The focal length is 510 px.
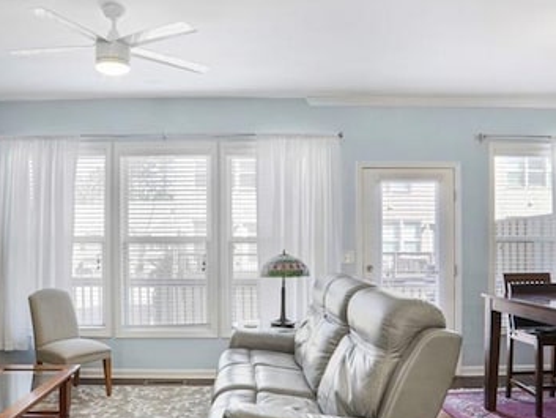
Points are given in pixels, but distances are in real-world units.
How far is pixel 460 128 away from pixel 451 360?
11.3 feet

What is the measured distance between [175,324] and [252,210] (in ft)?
4.24

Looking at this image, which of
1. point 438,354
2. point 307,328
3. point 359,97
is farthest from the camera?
point 359,97

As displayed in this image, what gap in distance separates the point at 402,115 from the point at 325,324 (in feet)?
8.62

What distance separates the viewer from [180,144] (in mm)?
4756

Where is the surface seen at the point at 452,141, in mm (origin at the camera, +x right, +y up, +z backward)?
(1644, 628, -4984)

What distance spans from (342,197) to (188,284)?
1668 mm

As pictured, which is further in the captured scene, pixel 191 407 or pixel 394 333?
pixel 191 407

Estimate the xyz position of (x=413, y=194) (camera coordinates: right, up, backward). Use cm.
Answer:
(128, 12, -494)

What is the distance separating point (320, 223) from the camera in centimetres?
467

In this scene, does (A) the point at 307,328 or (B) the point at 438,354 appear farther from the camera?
(A) the point at 307,328

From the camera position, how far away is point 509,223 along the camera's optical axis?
4973 millimetres

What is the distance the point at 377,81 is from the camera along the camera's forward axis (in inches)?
177

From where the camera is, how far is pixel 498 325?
3801mm

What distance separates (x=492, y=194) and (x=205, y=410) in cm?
331

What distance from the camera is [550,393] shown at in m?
4.23

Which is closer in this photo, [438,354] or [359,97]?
[438,354]

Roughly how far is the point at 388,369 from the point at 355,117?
326 centimetres

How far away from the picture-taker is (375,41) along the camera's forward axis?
3.60 meters

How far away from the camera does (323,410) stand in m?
2.43

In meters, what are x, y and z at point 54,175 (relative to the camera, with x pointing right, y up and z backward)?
(-2.07, 0.30, -4.57)

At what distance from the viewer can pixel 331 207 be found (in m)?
4.71

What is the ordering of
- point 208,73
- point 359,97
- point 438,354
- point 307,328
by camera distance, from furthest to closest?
point 359,97
point 208,73
point 307,328
point 438,354
